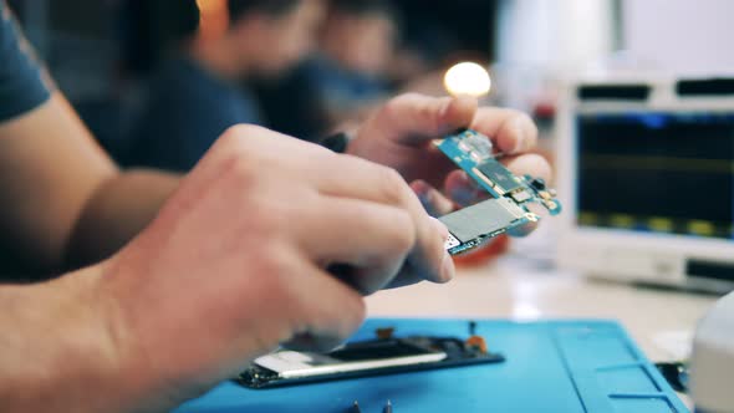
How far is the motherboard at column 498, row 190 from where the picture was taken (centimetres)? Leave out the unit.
49.0
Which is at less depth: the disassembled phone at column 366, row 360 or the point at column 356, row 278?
point at column 356, row 278
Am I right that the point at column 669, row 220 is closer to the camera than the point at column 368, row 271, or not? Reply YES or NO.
NO
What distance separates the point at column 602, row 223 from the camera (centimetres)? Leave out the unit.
71.2
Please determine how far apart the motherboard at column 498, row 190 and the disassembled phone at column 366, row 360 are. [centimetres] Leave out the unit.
10.6
